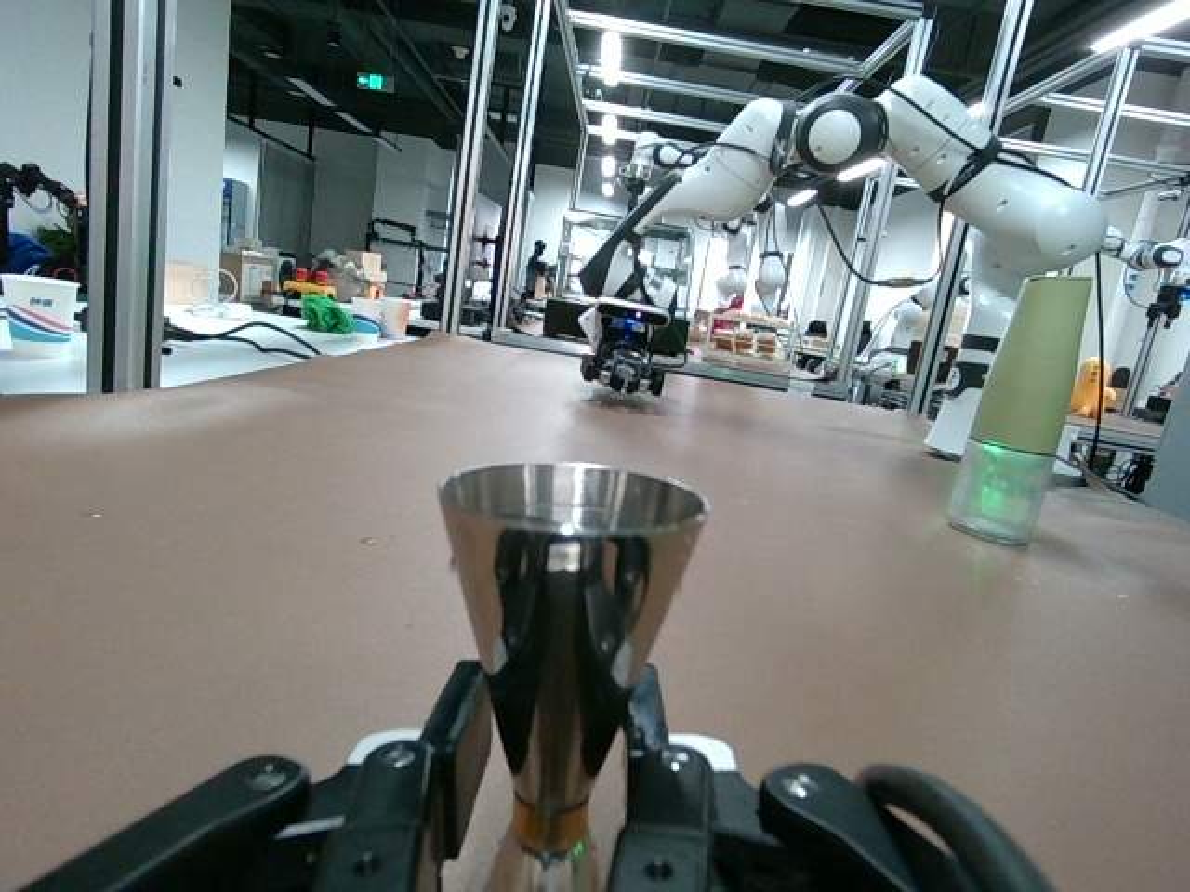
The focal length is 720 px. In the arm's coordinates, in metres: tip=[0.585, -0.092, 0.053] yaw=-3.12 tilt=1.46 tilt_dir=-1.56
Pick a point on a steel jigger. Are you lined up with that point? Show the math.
Steel jigger: at (571, 642)
Where the gripper would land if it went straight down: below the image
Gap right in the image ~ 0.000 m
Gap up in the image ~ -0.047 m (measured parallel to the ground, though from here the point appears above the landing spot)
Image right, in the arm's axes = (cos(yaw), sin(yaw)) = (cos(-3.12), sin(-3.12)) = (-1.000, -0.022)
Image up, in the arm's axes = (-sin(yaw), cos(yaw)) = (0.022, -1.000)
Move = gap right * image right + gap up * image up = 0.000 * (-1.000, -0.022) + (-0.047) * (0.022, -1.000) = (-0.001, 0.047) m
Target = tip + move = (0.585, -0.092) + (-0.001, 0.047) = (0.584, -0.045) m
Length of the move = sqrt((-0.001)**2 + 0.047**2) = 0.047 m
Lined up (within 0.02 m)? 0.047 >= 0.02, so no
